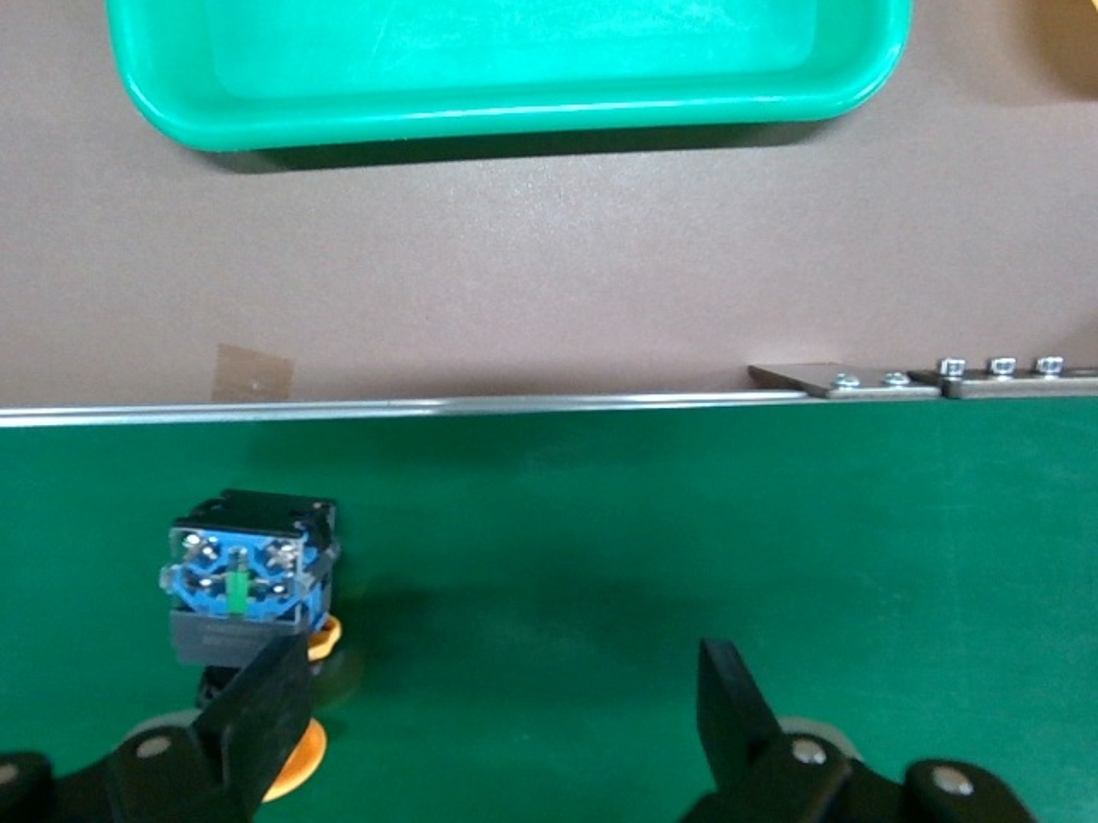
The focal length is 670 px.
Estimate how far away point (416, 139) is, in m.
0.24
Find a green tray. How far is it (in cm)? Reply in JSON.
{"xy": [230, 76], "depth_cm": 23.2}
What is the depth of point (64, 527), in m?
0.19
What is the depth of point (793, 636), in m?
0.20
